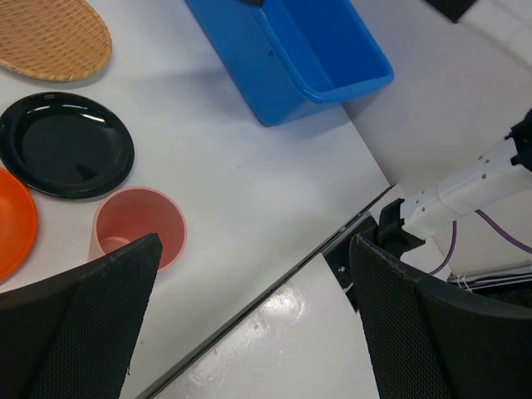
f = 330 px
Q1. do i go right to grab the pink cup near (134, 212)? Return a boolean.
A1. false

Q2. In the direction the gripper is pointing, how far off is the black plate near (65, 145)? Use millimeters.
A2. 231 mm

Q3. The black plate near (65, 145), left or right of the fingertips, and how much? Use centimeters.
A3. left 24.9 cm

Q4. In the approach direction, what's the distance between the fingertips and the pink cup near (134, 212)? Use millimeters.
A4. 133 mm

